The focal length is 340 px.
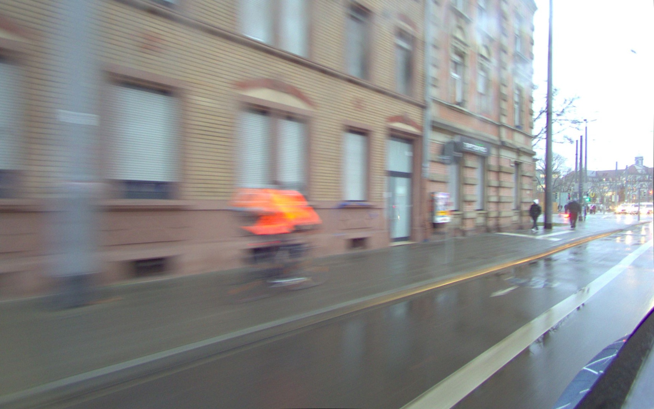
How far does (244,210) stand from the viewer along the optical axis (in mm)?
4779

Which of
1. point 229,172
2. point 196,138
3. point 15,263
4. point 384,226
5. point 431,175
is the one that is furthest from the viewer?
point 431,175

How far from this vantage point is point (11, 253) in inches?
183

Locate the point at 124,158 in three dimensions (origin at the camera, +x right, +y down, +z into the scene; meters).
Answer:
(-3.37, -0.69, 5.75)

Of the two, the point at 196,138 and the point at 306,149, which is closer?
the point at 196,138

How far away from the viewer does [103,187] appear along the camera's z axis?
5374mm

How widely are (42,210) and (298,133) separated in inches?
200

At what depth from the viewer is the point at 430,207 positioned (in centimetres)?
1179

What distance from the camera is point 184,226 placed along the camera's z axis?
6253 mm

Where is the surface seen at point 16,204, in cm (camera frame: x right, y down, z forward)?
(-420, 5, 465)

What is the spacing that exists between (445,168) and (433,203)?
161cm

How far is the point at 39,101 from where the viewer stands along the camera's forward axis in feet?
16.0

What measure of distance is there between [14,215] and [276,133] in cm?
462

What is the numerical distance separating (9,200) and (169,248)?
2242 mm

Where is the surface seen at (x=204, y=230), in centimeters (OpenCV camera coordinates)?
(-227, 56, 648)

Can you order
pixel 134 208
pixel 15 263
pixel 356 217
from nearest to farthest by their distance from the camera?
pixel 15 263 < pixel 134 208 < pixel 356 217

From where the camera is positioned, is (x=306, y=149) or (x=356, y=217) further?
(x=356, y=217)

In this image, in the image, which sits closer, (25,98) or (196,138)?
(25,98)

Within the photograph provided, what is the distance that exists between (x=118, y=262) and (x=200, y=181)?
1.89 metres

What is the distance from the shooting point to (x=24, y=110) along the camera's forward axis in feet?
15.6

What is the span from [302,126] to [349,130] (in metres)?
1.63

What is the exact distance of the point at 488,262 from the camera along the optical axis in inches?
326

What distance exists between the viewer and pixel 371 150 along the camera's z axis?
382 inches
